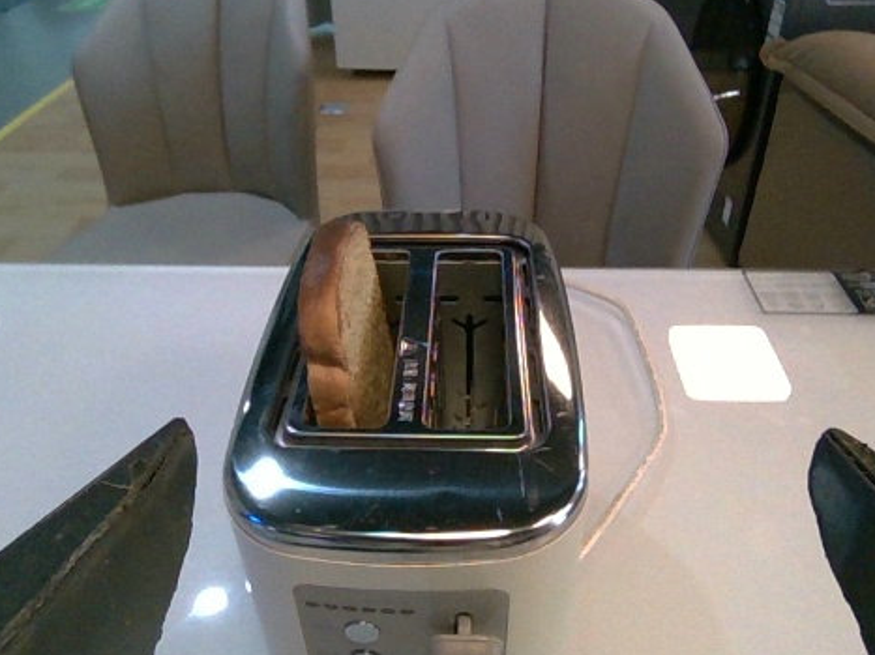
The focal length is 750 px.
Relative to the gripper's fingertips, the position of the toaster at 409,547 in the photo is lower.
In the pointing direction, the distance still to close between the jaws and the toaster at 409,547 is 11.0 centimeters.
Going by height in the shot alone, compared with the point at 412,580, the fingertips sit higher.
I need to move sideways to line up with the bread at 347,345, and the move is 5.1 centimeters to the left.
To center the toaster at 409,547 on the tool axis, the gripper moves 2.0 centimeters to the left and 14.9 centimeters down.
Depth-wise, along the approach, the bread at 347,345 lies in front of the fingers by 20.2 centimeters.
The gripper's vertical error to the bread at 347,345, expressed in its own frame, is 12.3 centimeters down.
